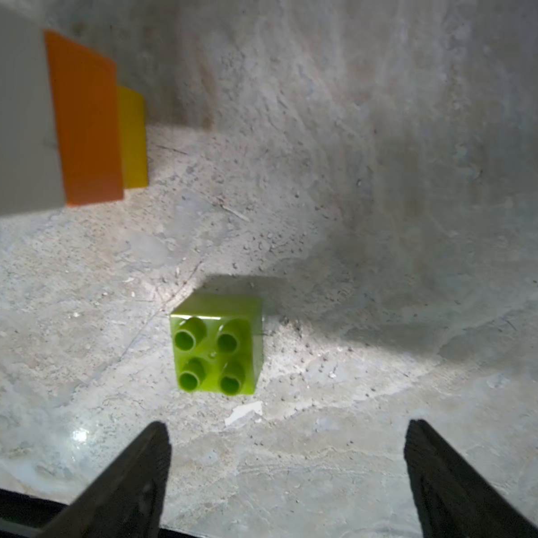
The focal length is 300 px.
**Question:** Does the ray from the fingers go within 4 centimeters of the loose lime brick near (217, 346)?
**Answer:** yes

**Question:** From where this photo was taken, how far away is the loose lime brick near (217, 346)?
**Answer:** The loose lime brick near (217, 346) sits 11.0 centimeters from the camera.

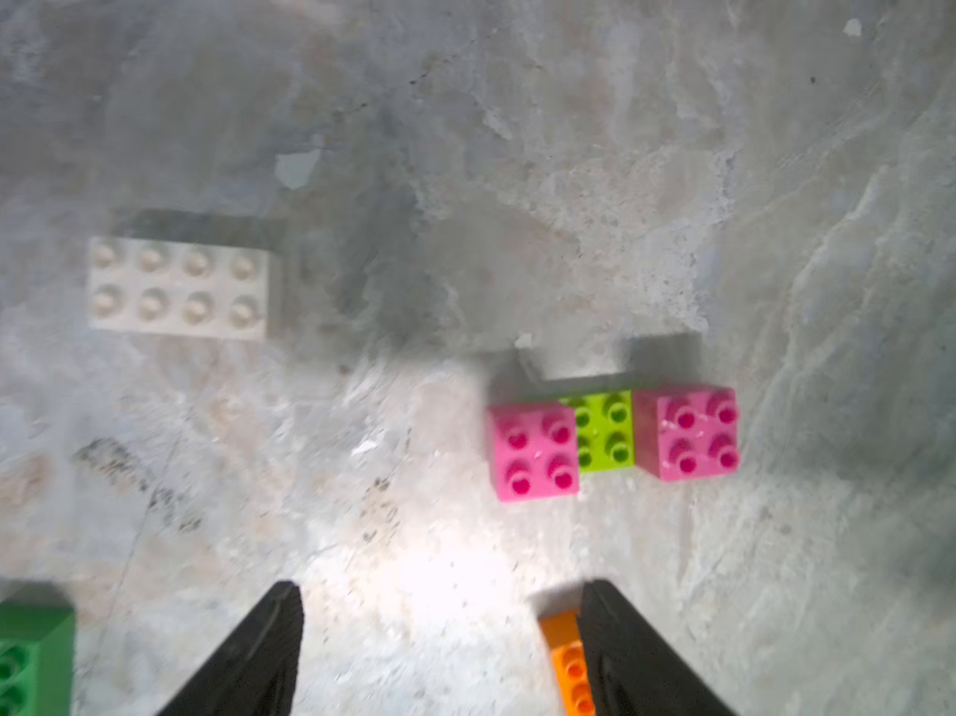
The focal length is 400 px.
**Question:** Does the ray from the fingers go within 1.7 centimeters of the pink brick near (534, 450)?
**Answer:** no

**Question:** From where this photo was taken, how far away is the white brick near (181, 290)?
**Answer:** The white brick near (181, 290) sits 15.4 centimeters from the camera.

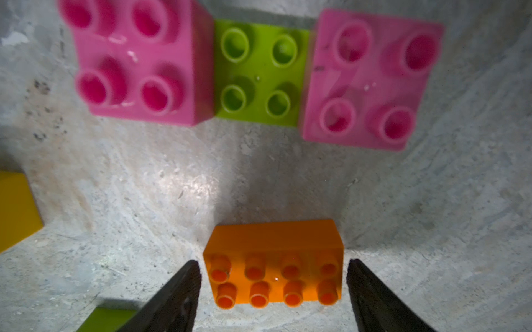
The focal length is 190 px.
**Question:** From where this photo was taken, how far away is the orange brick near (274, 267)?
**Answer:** The orange brick near (274, 267) sits 8.7 centimeters from the camera.

